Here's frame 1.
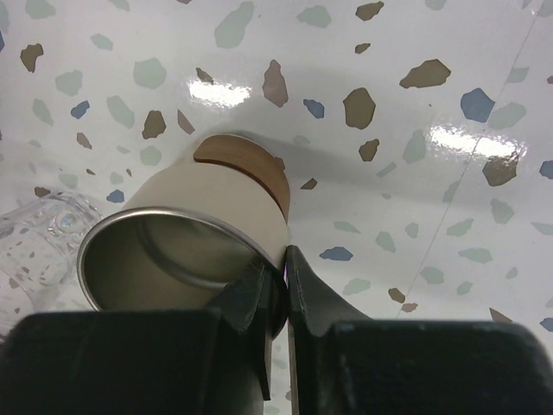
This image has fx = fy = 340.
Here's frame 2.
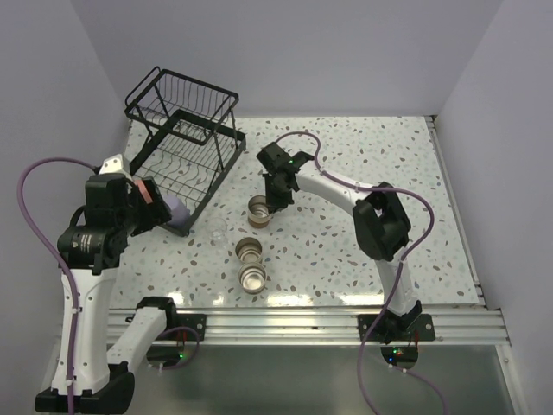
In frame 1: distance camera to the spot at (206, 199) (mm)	117
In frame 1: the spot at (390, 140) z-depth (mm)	162
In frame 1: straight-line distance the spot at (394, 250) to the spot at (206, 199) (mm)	122
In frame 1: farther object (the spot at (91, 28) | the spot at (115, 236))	spot at (91, 28)
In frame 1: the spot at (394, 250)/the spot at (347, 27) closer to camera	spot at (347, 27)
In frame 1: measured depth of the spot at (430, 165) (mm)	164
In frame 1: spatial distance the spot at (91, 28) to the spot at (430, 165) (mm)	178
